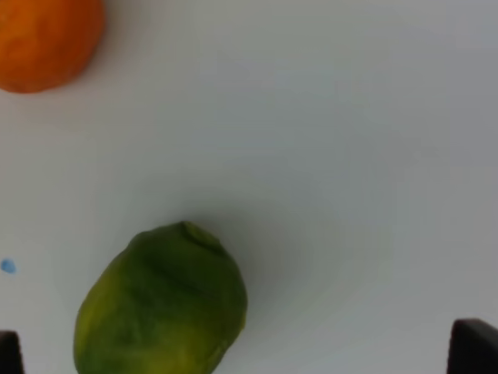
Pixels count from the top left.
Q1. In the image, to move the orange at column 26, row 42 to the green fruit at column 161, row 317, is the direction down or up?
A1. Down.

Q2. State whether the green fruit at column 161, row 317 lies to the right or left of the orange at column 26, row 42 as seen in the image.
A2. Right.

